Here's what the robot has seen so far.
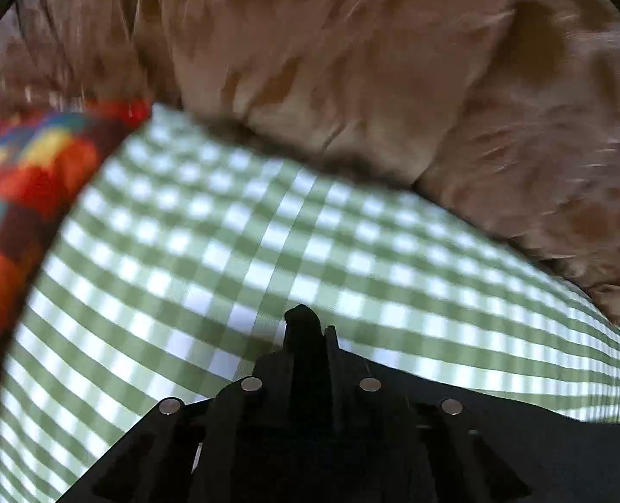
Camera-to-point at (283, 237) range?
about 15.6 cm

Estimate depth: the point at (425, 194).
about 20.0 cm

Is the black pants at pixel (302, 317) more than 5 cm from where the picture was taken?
yes

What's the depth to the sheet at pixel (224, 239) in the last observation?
about 14.8 cm

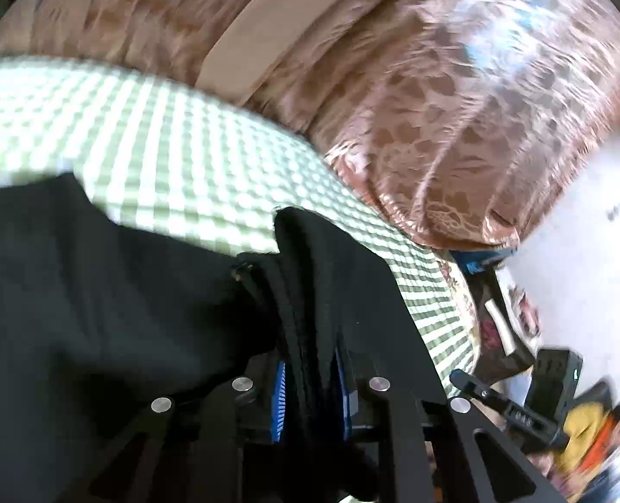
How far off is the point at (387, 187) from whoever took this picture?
about 56.0 cm

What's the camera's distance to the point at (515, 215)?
about 66.4 cm

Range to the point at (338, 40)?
about 33.6 cm

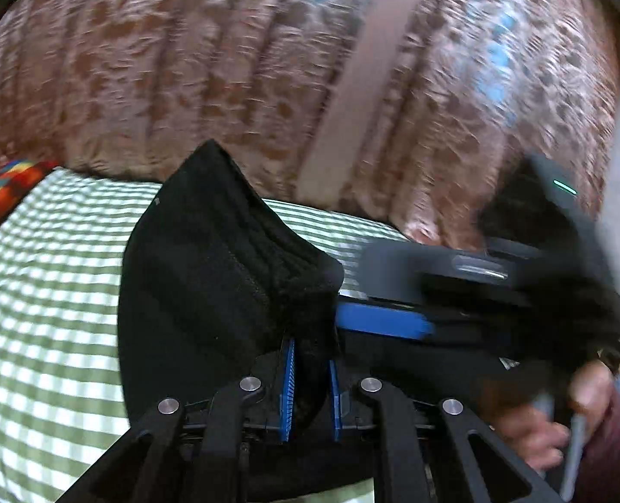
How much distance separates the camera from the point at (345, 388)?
about 7.6 cm

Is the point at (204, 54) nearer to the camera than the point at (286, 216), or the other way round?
the point at (204, 54)

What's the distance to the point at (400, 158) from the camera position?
about 57.1 cm

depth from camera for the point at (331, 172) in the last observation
about 55.2 cm

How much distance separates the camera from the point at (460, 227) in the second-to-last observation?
about 62.9 cm

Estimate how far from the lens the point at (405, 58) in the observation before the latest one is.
about 34.7 cm

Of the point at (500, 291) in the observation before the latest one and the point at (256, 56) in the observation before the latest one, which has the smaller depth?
the point at (256, 56) in the observation before the latest one

